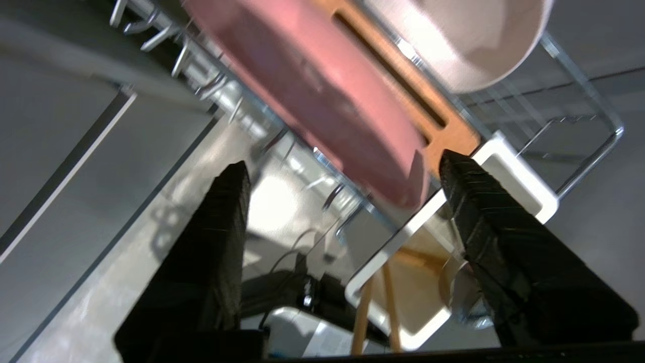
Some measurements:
**Question:** Could you work out the distance between the point at (365, 179) and the point at (392, 304)? I need it in m.
**Answer:** About 0.093 m.

**Question:** Which would the camera see as farther away: the point at (391, 300) or the point at (294, 320)?
**Answer:** The point at (294, 320), I'd say.

**Question:** i need the depth for the point at (389, 274)
I need it in m.
**Answer:** It's roughly 0.248 m from the lens.

**Question:** If you measured straight from the point at (393, 132) to the point at (294, 320) with a ruler, what would you get? I need it in m.
**Answer:** I'd say 0.507 m.

**Question:** How far into the scene is the point at (365, 179), counting from the camera? I need it in m.
**Answer:** I'd say 0.241 m.

